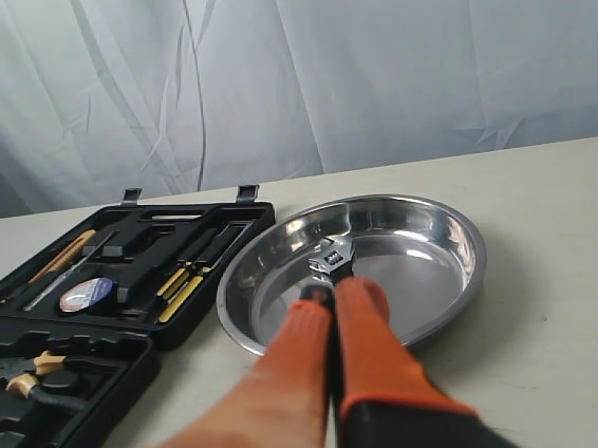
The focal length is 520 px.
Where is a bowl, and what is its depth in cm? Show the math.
Position in the image: (424, 256)
Opposite edges: (222, 279), (485, 265)
Apparent span = sqrt((485 - 222)**2 + (279 - 265)**2) = 263 px
True span ~ 23.5 cm
Distance = focal length * true span / apparent span = 520 * 23.5 / 263 = 46.5 cm
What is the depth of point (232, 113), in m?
0.788
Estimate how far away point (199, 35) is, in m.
0.743
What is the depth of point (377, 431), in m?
0.064
